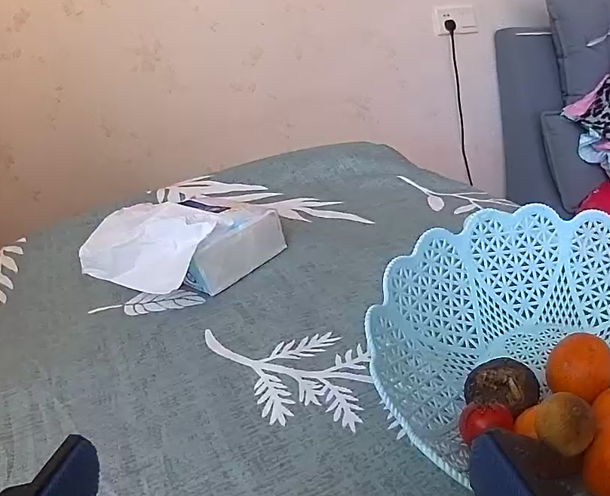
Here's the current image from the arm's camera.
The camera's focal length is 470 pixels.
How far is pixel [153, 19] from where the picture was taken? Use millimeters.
975
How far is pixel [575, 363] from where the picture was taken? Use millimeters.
200
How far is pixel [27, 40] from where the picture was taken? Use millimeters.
863
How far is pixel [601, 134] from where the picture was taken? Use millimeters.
1181
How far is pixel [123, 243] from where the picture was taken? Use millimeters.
367
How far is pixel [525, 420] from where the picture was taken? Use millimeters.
180
